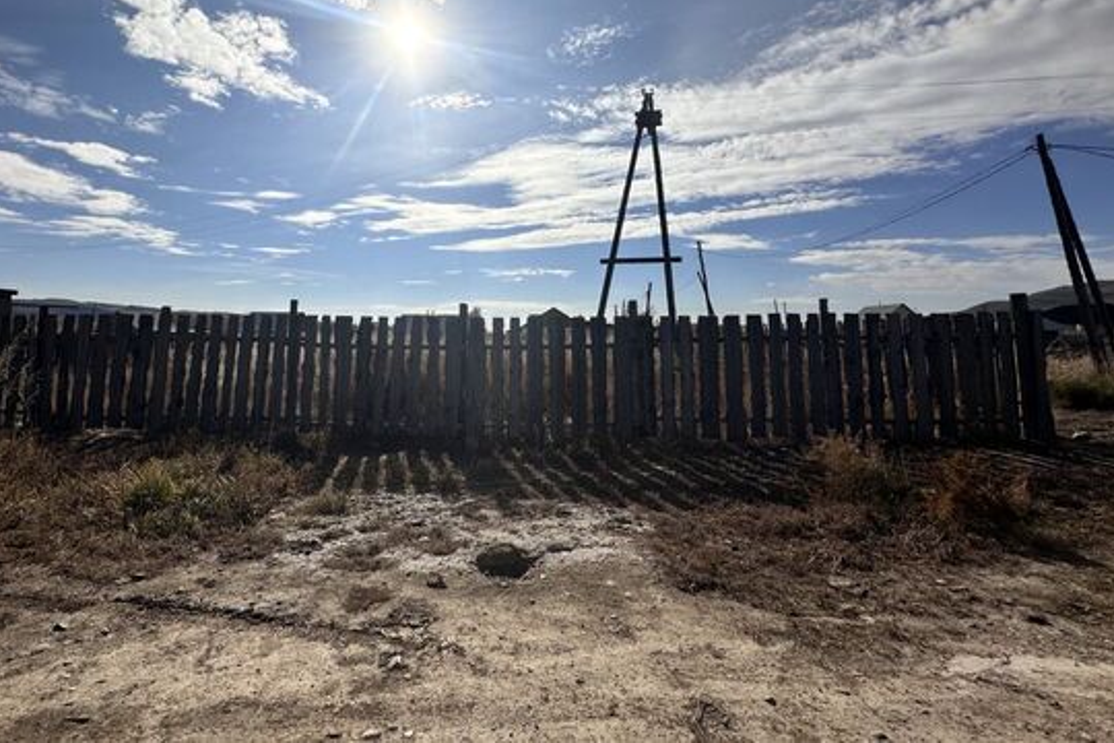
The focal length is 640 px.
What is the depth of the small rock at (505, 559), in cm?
387.3
